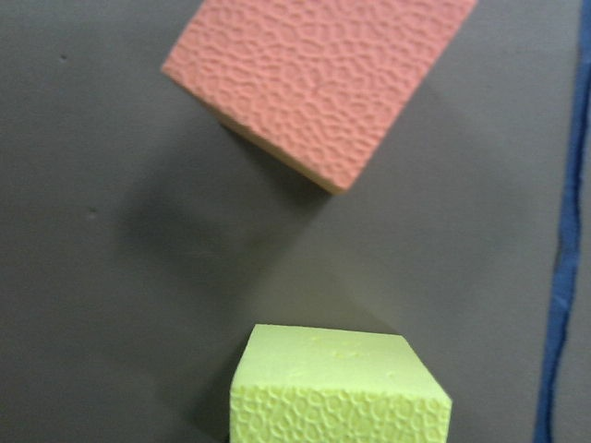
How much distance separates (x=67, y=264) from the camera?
0.197 meters

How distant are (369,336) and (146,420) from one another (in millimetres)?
110

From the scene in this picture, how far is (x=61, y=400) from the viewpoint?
198mm

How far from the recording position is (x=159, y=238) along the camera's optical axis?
0.196 m

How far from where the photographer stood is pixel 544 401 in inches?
7.90

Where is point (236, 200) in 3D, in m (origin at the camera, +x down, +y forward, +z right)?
(-0.011, 0.197, -0.027)

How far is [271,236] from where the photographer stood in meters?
0.198

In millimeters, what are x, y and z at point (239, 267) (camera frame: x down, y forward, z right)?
(20, 197, -26)

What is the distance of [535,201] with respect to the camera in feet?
0.662

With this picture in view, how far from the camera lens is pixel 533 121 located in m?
0.203

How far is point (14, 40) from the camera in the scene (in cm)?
19.7

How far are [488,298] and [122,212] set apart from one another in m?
0.174

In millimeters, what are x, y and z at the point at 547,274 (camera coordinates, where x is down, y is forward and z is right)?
(24, 200, 117)

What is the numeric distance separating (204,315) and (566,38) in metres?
0.215

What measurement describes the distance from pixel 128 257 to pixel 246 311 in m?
0.059

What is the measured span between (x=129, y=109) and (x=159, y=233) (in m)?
0.059

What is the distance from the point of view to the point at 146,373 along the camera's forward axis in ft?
0.648

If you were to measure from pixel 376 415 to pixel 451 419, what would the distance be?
0.309 ft
